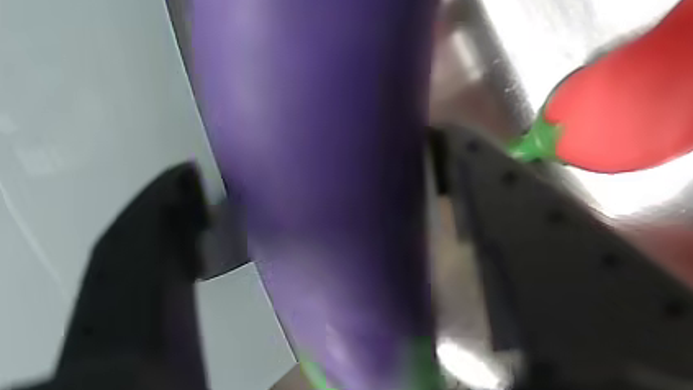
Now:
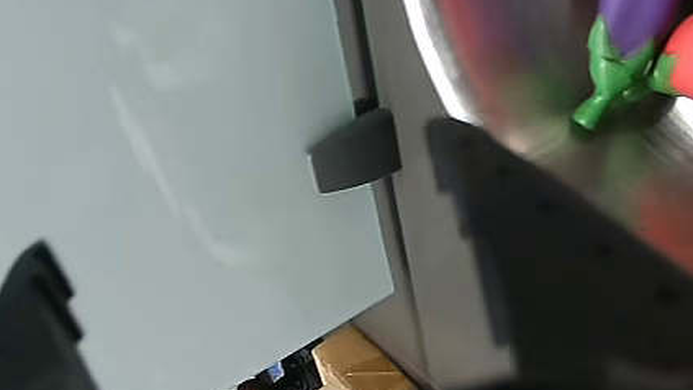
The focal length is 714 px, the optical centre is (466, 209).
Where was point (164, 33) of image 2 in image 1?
[18, 135]
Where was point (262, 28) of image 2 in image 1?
[119, 113]
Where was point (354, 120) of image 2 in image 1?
[228, 196]
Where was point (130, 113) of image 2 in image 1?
out of view
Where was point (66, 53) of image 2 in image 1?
out of view
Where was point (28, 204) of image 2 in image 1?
out of view
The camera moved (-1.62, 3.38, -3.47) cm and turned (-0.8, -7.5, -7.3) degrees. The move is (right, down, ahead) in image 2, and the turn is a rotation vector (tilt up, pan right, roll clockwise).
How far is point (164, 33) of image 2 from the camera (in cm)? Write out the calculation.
Match in image 1: (18, 135)
Lens distortion: too large to triangulate
Depth ≈ 41.4 cm
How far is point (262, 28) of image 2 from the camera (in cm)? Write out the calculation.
Match in image 1: (119, 113)
Lens distortion: too large to triangulate
Depth ≈ 46.0 cm
